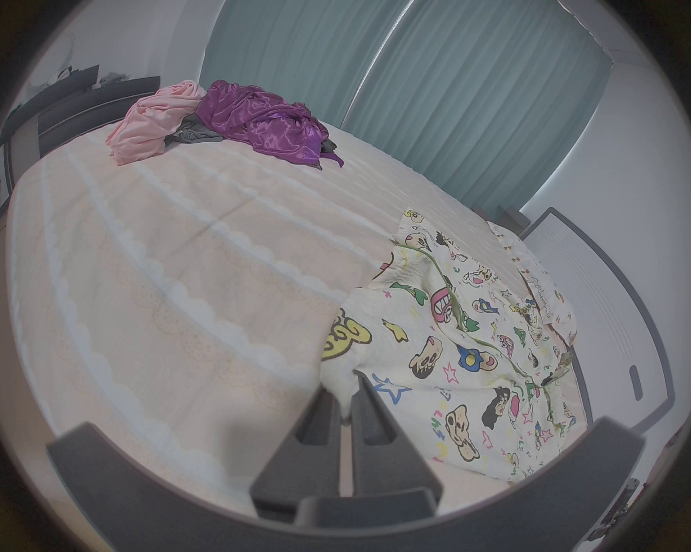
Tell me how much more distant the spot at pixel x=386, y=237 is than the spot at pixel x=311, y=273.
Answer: The spot at pixel x=386, y=237 is farther by 10.1 cm.
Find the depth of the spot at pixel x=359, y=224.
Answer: Its depth is about 27.1 cm.
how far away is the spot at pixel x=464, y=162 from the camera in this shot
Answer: Depth: 114.0 cm.
